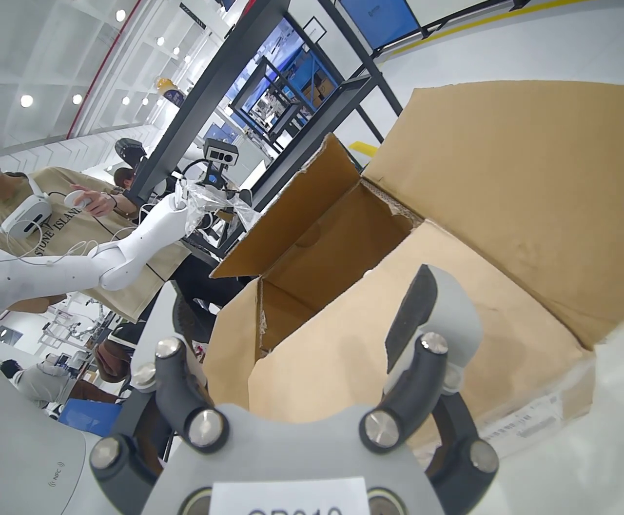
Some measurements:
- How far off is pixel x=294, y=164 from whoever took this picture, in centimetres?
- It's roughly 73.7 cm from the lens.
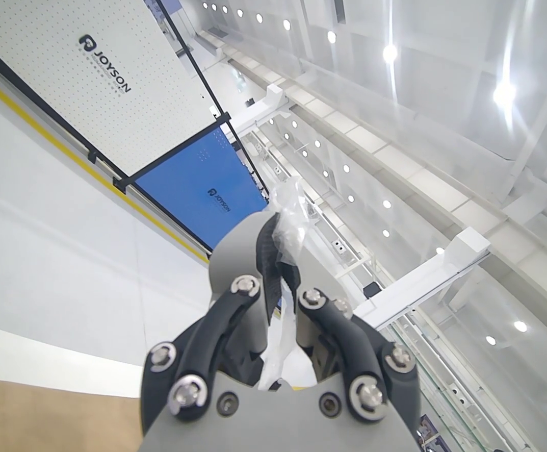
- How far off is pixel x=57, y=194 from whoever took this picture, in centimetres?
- It's roughly 142.7 cm from the lens.
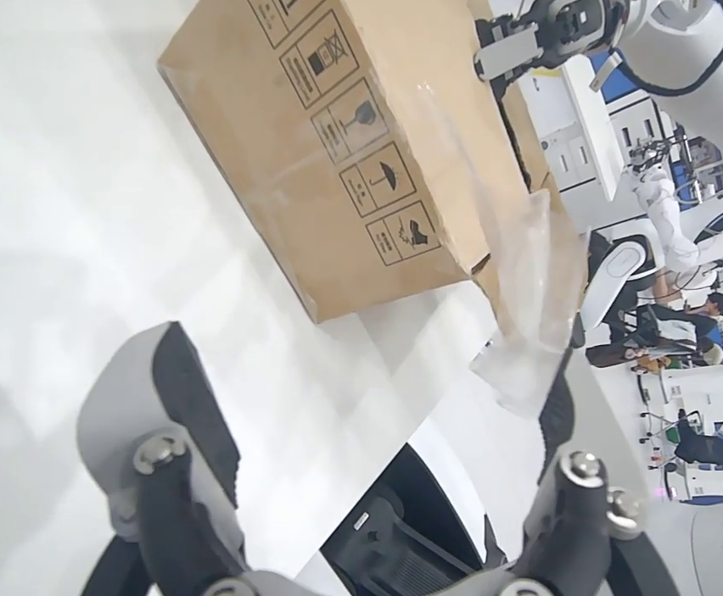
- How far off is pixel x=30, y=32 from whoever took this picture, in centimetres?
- It's roughly 26.2 cm from the lens.
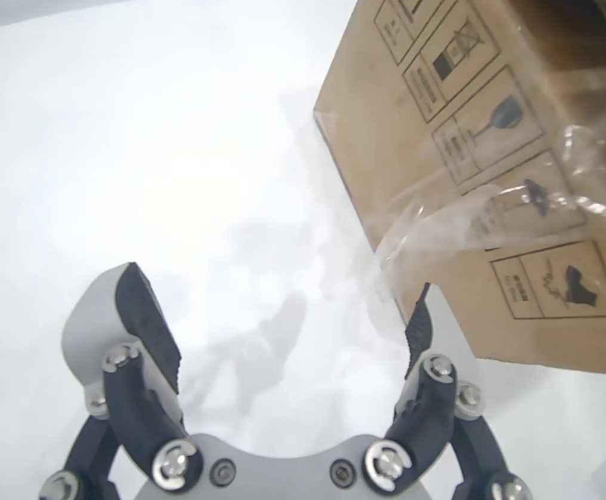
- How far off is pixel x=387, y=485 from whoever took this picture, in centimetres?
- It's roughly 5.1 cm from the lens.
